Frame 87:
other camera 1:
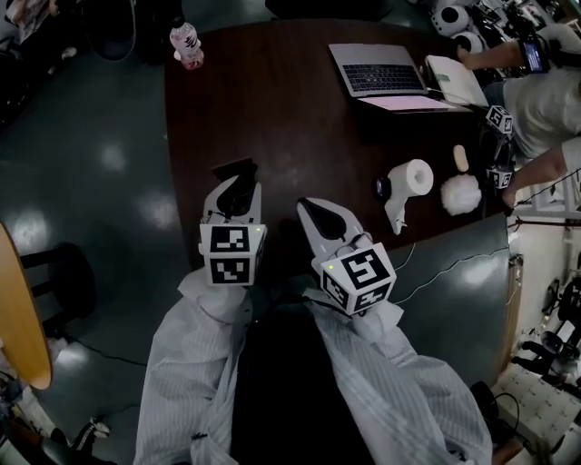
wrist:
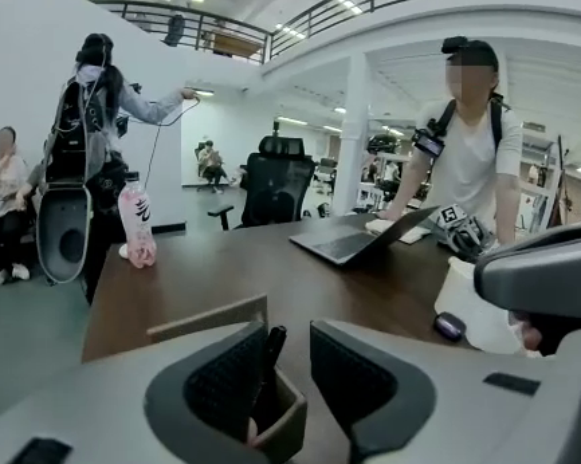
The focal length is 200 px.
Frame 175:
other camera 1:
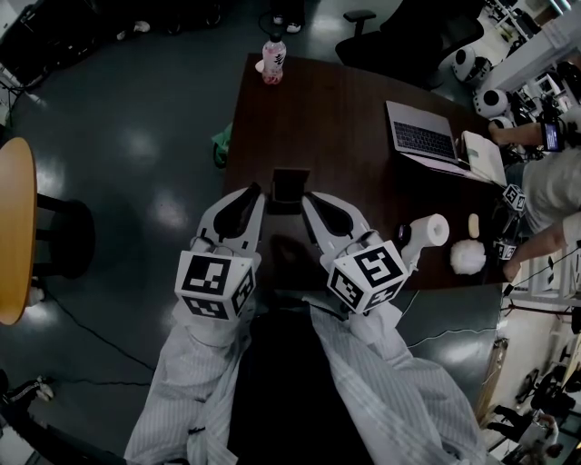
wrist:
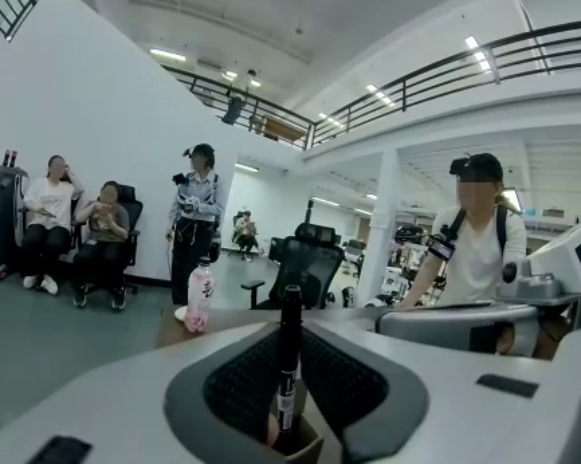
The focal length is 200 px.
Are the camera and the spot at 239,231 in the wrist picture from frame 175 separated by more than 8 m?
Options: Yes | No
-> No
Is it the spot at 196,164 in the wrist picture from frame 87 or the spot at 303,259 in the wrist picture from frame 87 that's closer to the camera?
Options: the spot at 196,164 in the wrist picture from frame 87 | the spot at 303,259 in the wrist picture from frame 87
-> the spot at 303,259 in the wrist picture from frame 87
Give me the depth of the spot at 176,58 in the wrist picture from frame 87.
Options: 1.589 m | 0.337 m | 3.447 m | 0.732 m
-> 1.589 m
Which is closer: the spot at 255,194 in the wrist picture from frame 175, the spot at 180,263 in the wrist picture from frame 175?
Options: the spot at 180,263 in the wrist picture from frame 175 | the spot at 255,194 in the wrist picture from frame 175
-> the spot at 180,263 in the wrist picture from frame 175
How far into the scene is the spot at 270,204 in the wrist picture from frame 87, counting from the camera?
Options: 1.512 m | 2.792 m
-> 1.512 m
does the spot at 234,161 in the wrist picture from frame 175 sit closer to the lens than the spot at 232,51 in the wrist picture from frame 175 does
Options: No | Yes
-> Yes
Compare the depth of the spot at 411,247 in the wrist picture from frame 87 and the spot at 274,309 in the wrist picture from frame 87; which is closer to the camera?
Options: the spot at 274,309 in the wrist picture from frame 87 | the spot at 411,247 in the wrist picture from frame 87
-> the spot at 274,309 in the wrist picture from frame 87
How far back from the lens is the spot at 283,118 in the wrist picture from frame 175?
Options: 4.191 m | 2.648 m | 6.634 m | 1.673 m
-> 4.191 m
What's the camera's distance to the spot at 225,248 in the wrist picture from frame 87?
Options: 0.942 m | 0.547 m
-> 0.547 m
